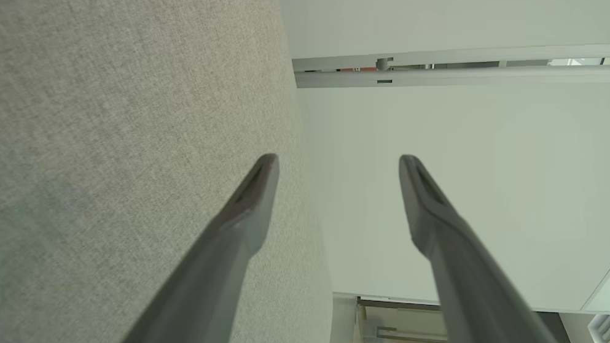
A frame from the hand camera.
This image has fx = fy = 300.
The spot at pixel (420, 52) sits 62 cm from the camera.
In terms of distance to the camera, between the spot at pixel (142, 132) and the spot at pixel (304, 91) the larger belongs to the spot at pixel (304, 91).
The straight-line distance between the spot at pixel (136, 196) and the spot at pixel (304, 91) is 63 cm.
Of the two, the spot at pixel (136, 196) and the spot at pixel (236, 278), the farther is the spot at pixel (136, 196).
